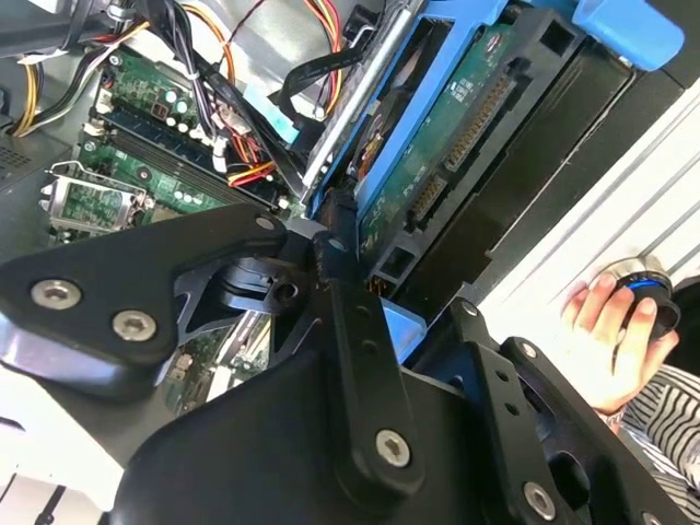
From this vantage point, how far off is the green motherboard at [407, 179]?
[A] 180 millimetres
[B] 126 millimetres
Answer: [B]
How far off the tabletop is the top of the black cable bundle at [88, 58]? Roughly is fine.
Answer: 23 millimetres
